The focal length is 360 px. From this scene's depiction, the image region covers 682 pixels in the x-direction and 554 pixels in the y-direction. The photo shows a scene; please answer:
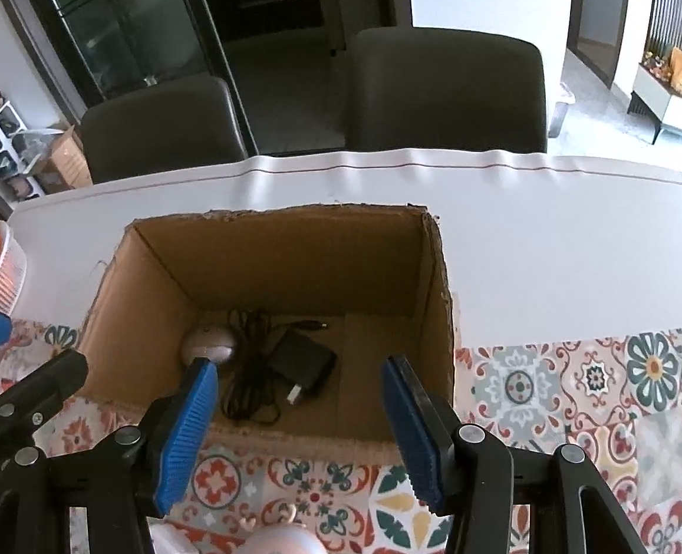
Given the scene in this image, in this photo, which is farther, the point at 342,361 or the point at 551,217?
the point at 551,217

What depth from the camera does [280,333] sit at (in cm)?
33.8

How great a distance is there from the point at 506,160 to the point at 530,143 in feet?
0.63

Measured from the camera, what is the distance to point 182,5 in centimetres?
99.2

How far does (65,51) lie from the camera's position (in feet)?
3.38

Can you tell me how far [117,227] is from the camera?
0.48 metres

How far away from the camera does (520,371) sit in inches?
12.17

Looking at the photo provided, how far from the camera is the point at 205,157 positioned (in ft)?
1.83

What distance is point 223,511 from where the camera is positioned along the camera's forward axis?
0.26 meters

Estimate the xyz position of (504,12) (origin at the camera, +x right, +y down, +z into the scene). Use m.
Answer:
(0.591, -0.884, 0.904)

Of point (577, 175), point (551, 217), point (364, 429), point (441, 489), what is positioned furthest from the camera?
point (577, 175)

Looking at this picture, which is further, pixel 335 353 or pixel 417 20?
pixel 417 20

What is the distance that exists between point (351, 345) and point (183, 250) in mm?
170

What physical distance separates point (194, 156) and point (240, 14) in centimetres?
284.2

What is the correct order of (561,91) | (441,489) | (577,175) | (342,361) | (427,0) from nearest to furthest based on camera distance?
(441,489) → (342,361) → (577,175) → (427,0) → (561,91)

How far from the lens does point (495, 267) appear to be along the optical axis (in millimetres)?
375

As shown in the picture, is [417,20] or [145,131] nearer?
[145,131]

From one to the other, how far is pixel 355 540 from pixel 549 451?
0.610 ft

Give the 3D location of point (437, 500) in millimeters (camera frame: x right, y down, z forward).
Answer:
(22, 47, 65)

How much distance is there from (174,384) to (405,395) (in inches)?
11.51

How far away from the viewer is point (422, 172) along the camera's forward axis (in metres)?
0.47

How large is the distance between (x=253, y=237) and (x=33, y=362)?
348 mm

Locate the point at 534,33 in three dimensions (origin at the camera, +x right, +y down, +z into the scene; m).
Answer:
(0.726, -0.850, 0.944)
